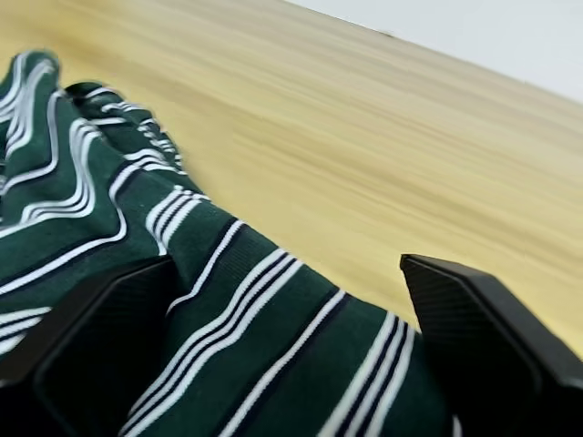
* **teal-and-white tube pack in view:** no
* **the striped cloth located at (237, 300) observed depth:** 0.09 m
